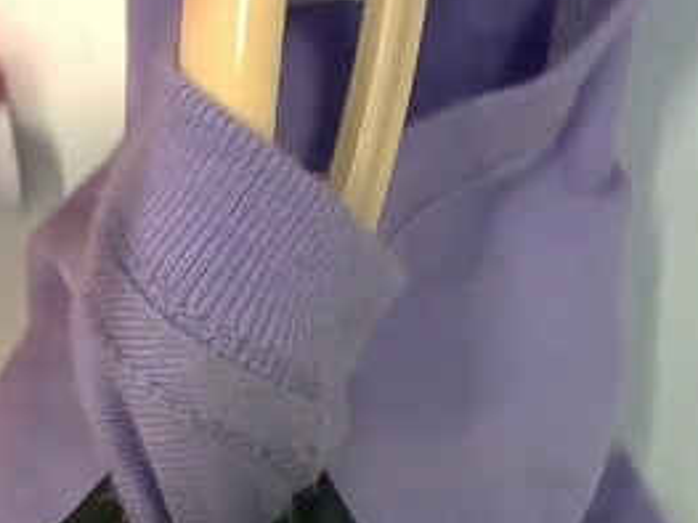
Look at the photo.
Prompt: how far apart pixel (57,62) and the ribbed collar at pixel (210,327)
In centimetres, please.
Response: 21.7

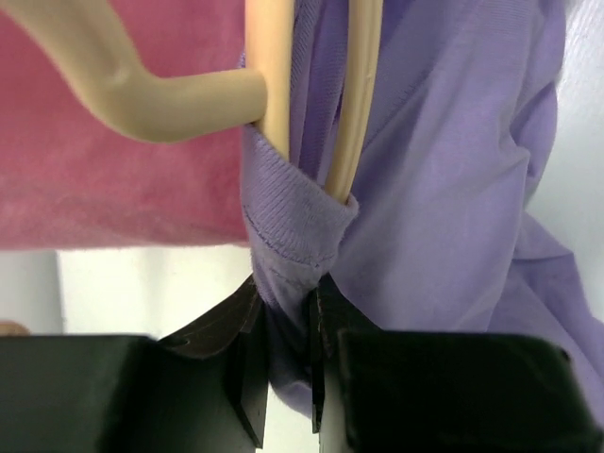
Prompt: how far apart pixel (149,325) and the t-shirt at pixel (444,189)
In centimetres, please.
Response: 43.4

